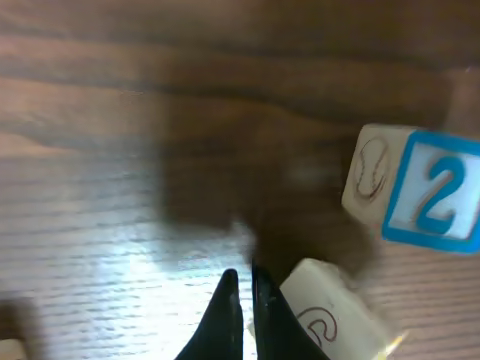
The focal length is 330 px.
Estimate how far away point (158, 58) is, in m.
0.102
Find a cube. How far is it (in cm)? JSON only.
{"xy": [427, 179], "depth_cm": 8.3}
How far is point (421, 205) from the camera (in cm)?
8.4
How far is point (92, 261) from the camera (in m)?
0.113
